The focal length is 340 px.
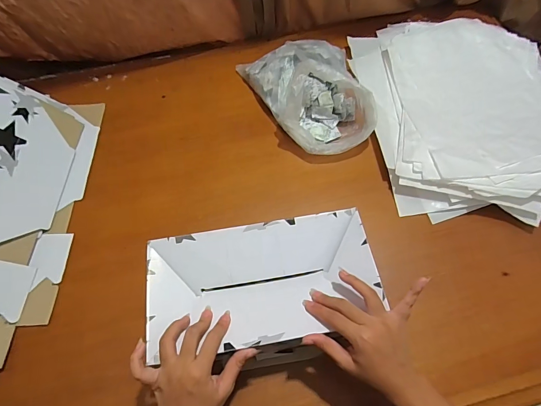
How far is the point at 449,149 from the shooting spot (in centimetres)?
55.3

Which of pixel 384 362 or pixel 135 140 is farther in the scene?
pixel 135 140

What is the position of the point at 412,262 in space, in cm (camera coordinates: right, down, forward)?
(22.0, 9.2, 52.4)

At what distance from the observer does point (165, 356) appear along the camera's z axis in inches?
14.06

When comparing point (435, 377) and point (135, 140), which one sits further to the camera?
point (135, 140)

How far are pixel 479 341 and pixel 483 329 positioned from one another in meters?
0.017

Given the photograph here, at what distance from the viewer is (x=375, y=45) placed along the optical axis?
71.7 centimetres

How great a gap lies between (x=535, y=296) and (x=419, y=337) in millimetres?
186

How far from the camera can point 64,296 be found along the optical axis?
507mm

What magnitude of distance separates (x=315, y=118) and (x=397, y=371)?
42.6cm

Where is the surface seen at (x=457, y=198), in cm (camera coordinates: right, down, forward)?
(29.4, -0.7, 53.4)

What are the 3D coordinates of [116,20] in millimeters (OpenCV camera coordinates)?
(-282, -335, 619)

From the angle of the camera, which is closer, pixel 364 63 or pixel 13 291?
pixel 13 291

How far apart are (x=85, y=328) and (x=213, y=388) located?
0.250 m

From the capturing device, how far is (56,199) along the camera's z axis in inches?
22.16

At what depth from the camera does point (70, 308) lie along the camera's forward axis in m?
0.500

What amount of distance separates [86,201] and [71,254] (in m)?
0.095

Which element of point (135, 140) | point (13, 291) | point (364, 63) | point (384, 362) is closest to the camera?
point (384, 362)

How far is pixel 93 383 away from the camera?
0.453 m

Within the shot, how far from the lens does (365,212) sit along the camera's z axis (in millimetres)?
563

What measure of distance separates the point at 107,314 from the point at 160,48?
1.754 feet

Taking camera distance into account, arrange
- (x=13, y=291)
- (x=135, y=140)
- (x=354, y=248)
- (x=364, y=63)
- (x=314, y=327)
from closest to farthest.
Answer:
(x=314, y=327) → (x=354, y=248) → (x=13, y=291) → (x=135, y=140) → (x=364, y=63)

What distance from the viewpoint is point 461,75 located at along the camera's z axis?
2.080 ft
